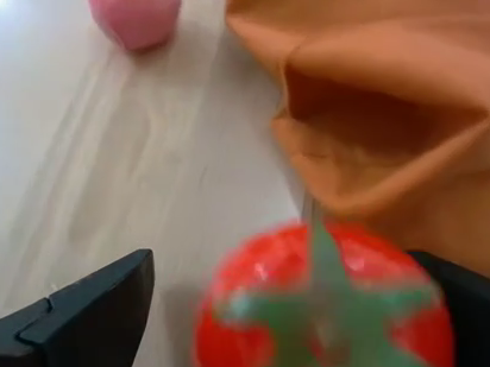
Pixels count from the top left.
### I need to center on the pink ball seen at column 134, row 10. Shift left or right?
left

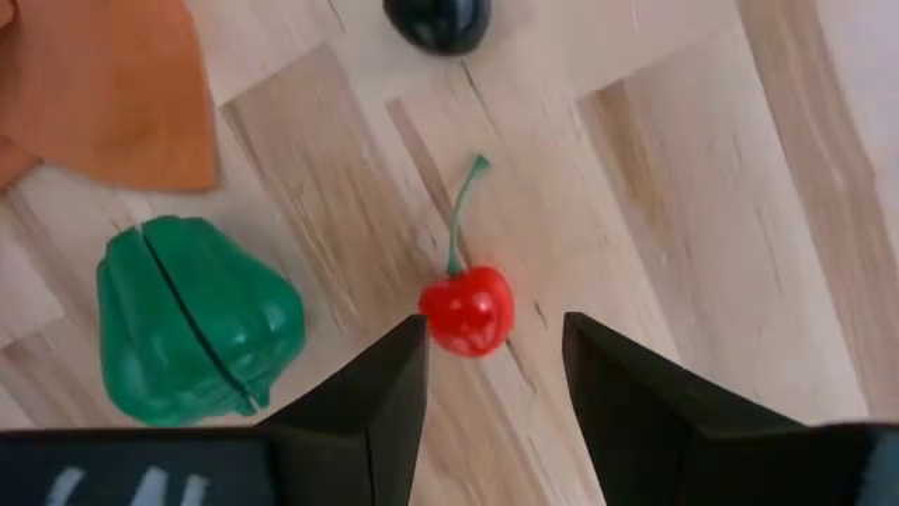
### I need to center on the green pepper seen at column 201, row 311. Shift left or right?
left

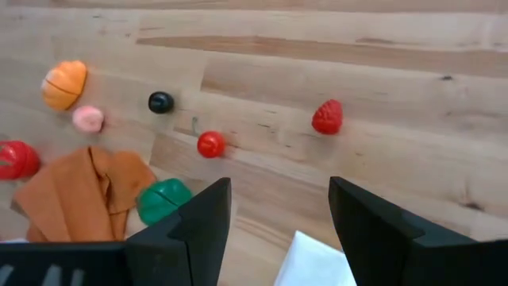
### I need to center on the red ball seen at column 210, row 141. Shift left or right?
left

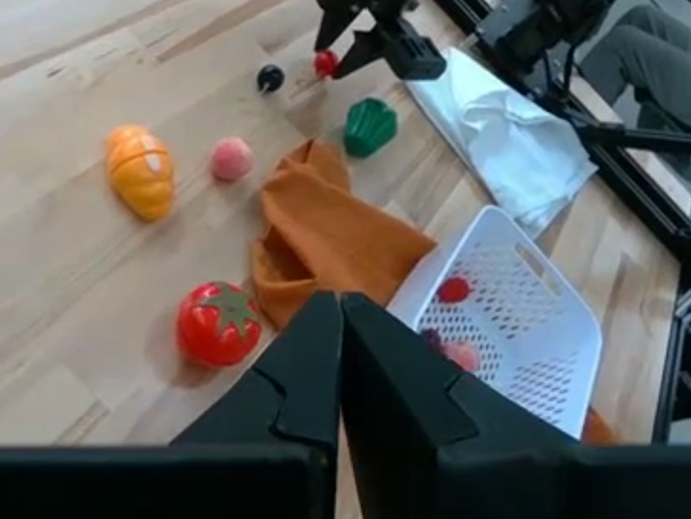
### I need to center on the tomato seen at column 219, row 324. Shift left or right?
left

